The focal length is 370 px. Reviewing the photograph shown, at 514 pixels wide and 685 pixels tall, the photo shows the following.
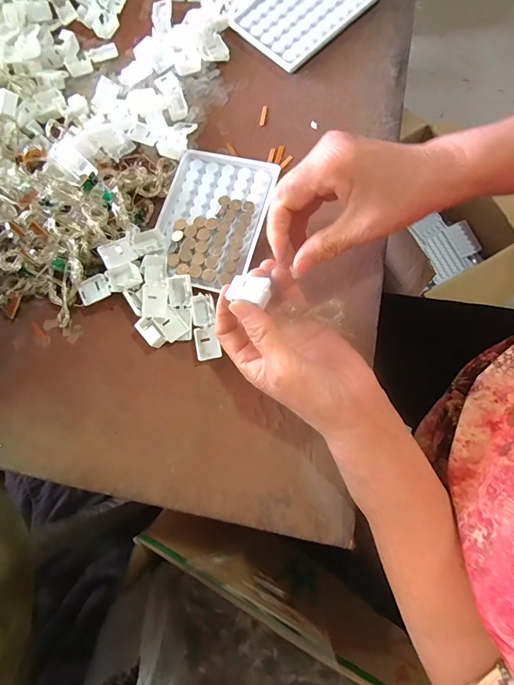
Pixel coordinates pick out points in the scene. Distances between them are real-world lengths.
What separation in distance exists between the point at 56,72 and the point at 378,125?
336mm

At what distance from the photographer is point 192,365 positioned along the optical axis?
31.1 centimetres

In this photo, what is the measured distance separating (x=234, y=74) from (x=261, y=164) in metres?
0.119

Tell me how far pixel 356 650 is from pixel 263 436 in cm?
36.8

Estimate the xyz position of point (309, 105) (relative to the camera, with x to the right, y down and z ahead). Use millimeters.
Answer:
(50, -225, 356)

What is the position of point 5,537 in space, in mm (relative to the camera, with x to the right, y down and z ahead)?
(-270, 209, 397)

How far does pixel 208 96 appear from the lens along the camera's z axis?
0.374 metres

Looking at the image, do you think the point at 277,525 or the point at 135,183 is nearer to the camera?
the point at 277,525

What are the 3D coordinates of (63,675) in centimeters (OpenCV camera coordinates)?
(-31.4, 53.9, 59.7)

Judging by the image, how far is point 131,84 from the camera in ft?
1.259

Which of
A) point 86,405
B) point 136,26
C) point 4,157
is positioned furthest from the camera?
point 136,26

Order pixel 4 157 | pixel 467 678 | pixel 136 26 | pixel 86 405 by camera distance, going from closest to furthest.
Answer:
pixel 467 678 < pixel 86 405 < pixel 4 157 < pixel 136 26

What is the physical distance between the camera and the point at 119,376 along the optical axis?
12.54 inches

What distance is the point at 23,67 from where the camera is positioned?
389 mm

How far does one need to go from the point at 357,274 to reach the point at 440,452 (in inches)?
7.79

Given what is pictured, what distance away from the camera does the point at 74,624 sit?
648 mm

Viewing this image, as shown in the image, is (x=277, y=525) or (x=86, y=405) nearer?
(x=277, y=525)

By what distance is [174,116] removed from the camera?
0.362m

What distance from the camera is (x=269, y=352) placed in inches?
9.57

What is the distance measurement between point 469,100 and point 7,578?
5.211 feet

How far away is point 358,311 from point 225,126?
0.224 meters

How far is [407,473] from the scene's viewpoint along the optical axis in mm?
247

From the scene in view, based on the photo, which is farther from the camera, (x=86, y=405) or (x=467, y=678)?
(x=86, y=405)
